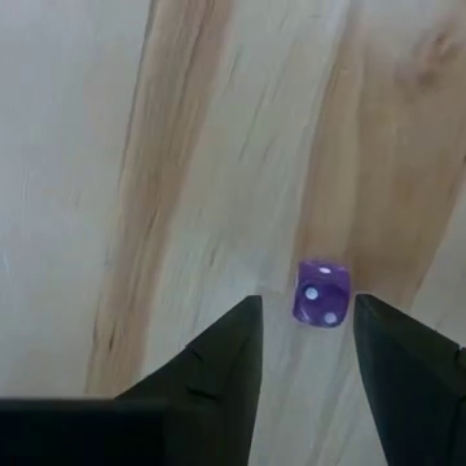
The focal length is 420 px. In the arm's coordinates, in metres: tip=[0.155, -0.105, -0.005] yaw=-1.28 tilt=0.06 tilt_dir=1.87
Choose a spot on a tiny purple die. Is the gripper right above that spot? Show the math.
Tiny purple die: pixel (322, 290)
Where the gripper would land: (311, 308)
Gap right in the image ≈ 0.003 m
Gap up in the image ≈ 0.005 m
Image right, in the arm's axes = (cos(yaw), sin(yaw)) = (cos(-1.28), sin(-1.28)) = (0.287, -0.958)
Image up, in the arm's axes = (-sin(yaw), cos(yaw)) = (0.958, 0.287)
Move = gap right × image right + gap up × image up = 0.003 × (0.287, -0.958) + 0.005 × (0.958, 0.287) = (0.006, -0.001) m
New position = tip + move = (0.155, -0.105) + (0.006, -0.001) = (0.161, -0.106) m
Length of the move = √(0.006² + (-0.001)²) = 0.006 m
Lined up (within 0.02 m)? 0.006 < 0.02, so yes
